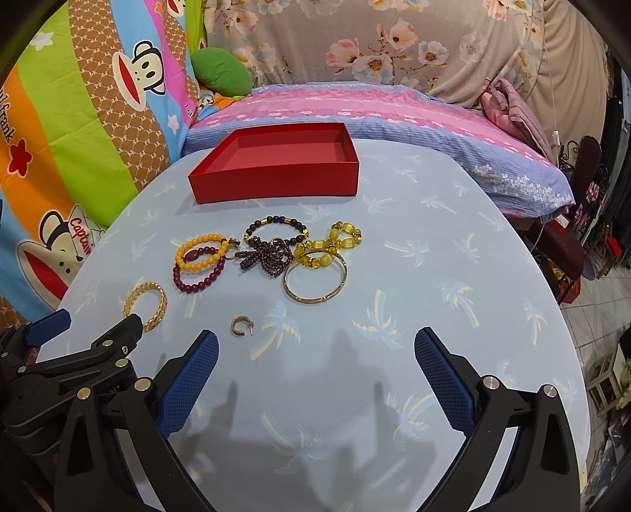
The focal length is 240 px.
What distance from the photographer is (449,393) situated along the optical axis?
73mm

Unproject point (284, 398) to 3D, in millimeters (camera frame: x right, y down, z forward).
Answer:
(-23, 96, 155)

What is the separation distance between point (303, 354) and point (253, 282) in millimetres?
88

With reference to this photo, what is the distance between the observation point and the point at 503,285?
0.698ft

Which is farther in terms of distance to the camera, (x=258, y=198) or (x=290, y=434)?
(x=258, y=198)

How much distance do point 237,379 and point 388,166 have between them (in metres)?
0.40

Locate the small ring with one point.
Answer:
(241, 326)

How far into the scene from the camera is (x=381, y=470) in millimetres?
114

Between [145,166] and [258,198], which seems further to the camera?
[145,166]

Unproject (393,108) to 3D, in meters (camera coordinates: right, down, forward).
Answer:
(0.259, -0.528, 0.674)

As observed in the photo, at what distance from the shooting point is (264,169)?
11.67 inches

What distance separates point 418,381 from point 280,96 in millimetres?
1060

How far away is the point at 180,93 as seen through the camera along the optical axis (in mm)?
499

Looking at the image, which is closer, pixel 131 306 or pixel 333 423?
pixel 333 423

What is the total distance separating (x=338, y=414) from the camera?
14.6cm

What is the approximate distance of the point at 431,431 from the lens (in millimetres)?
130

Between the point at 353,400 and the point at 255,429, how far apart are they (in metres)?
0.07

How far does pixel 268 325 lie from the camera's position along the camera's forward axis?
19.8cm
